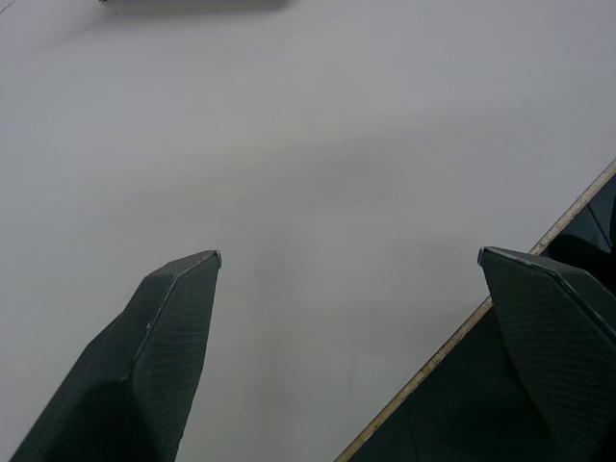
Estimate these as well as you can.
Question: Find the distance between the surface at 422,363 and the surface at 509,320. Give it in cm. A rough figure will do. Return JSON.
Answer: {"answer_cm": 3}

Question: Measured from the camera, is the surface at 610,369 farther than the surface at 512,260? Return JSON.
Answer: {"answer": false}

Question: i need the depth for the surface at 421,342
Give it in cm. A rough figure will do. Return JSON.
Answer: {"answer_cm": 11}

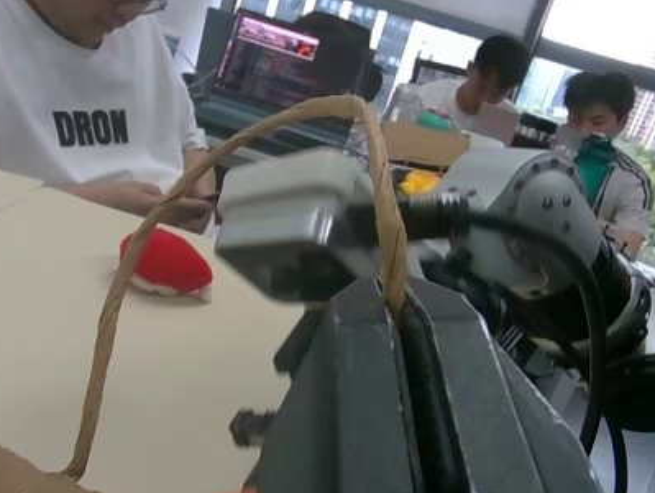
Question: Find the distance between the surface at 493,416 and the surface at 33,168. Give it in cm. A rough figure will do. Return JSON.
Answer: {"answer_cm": 89}

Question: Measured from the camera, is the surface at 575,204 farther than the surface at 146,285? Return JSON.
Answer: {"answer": false}

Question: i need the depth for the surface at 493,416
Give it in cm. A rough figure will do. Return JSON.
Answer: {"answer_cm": 6}

